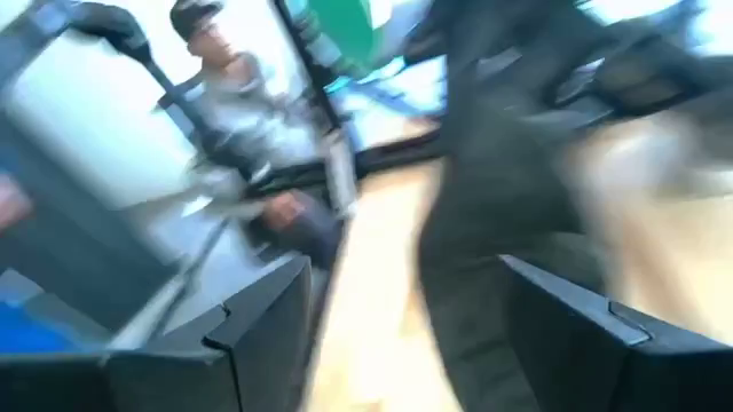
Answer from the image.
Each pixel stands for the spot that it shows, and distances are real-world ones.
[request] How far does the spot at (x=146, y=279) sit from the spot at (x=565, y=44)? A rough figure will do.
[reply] Around 2.41 m, point to point.
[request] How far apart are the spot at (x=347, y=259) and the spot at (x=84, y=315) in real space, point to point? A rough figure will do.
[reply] Just about 1.95 m.
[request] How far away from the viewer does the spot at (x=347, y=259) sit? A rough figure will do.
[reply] It's 0.57 m away.
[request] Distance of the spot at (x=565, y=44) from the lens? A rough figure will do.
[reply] It's about 0.17 m away.
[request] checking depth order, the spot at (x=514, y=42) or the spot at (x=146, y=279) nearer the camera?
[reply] The spot at (x=514, y=42) sits closer.
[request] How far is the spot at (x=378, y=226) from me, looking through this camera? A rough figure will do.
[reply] The spot at (x=378, y=226) sits about 0.60 m away.
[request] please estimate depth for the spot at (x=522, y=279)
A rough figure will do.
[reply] The depth is 0.09 m.
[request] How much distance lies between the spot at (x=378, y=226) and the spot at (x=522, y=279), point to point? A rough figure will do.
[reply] That's roughly 0.51 m.
